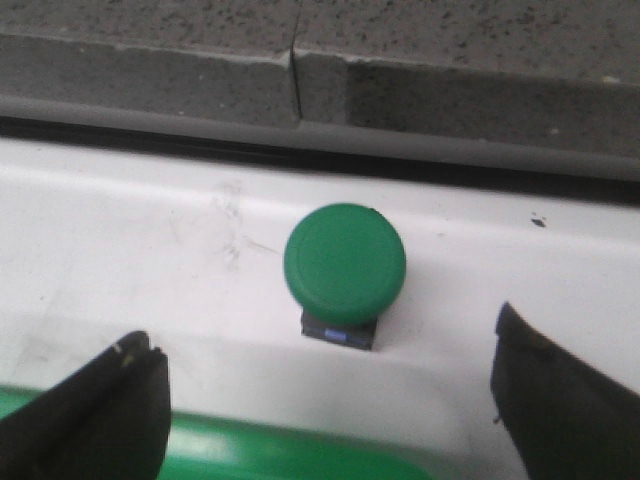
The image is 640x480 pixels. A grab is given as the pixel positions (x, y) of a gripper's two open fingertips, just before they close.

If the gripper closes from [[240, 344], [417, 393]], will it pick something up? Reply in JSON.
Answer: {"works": false, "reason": "slips"}

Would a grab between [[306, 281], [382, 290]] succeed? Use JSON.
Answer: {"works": false, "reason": "too_narrow"}

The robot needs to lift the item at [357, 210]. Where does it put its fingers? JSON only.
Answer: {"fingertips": [[262, 278], [427, 293]]}

